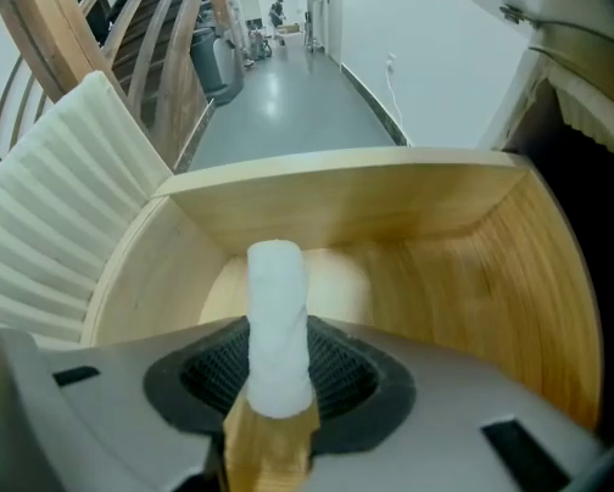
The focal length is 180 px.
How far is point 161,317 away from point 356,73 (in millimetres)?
2158

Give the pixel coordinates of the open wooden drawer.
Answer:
(463, 273)

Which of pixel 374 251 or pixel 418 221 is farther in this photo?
pixel 374 251

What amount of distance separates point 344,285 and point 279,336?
0.284ft

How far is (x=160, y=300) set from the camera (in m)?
0.103

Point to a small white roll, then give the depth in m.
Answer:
(277, 322), 0.096 m

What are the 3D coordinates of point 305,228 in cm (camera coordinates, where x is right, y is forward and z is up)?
(-0.1, 14.5, 1.4)

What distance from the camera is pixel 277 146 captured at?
104.2 centimetres

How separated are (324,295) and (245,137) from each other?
1295 mm

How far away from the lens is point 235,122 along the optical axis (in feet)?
3.851

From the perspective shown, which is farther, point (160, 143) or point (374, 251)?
point (160, 143)

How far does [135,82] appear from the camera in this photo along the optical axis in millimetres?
376

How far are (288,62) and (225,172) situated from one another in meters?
3.061

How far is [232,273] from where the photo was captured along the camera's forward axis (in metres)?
0.178

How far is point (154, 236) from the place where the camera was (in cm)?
8.9

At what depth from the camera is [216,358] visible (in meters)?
0.069

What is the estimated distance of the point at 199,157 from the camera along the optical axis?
1.008 meters

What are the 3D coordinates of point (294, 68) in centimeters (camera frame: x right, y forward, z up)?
(-8.6, 171.1, 220.3)
